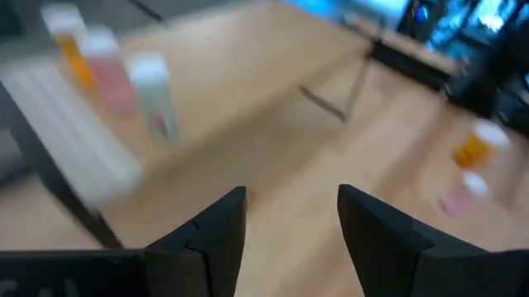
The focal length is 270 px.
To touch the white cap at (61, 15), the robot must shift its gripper 0.178 m to the left, 0.086 m up and 0.143 m forward.
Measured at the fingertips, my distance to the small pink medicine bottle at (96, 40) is 0.189 m.
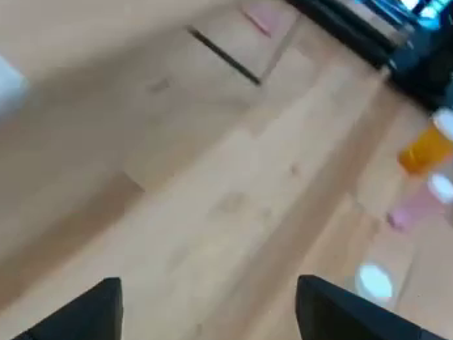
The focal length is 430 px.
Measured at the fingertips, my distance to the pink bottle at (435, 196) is 0.371 m.
